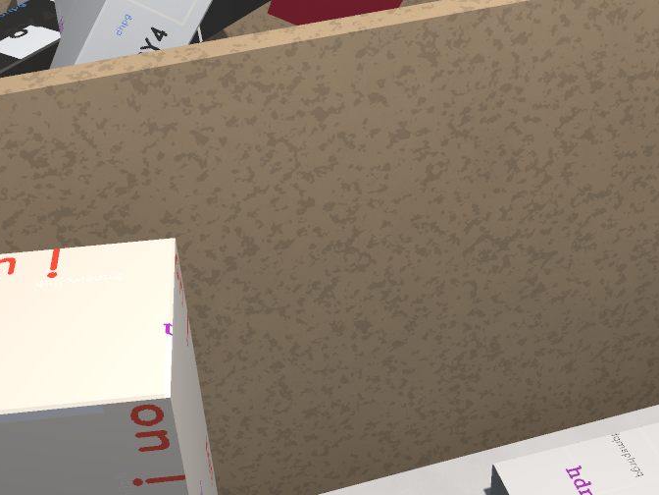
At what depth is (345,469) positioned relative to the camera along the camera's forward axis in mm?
477

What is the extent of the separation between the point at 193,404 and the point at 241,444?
0.358 ft

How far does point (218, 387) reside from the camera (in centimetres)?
42.7

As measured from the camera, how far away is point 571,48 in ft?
1.253

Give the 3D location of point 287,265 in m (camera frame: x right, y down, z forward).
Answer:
(-0.015, 0.007, 0.401)

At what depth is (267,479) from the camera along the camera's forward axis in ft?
1.529

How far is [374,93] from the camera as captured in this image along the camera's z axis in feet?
1.211

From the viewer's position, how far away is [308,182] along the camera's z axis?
0.382 metres

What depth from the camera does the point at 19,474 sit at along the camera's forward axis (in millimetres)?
293

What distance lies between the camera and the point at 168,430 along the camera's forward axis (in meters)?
0.288

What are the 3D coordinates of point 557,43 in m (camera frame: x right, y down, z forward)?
(0.080, -0.071, 0.379)

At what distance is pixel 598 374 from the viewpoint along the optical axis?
49.0 cm

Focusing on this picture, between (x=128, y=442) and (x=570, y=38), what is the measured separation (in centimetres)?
20.7

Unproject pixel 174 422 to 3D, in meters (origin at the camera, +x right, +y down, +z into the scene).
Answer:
(-0.041, 0.046, 0.286)
